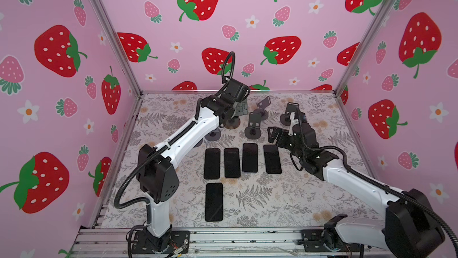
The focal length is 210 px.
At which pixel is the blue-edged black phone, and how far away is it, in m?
(250, 149), 1.001 m
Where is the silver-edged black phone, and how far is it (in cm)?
(273, 164), 93.7 cm
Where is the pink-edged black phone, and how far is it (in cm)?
(232, 161), 95.2 cm
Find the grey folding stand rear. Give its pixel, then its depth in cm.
(263, 103), 108.0 cm
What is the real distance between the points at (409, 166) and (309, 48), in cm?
65.4
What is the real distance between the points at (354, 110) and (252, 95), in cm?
55.6
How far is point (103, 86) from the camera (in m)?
0.926
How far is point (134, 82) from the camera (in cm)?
119.1
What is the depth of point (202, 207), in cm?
83.2
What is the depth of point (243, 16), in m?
0.938
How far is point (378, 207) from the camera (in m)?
0.465
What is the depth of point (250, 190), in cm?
87.7
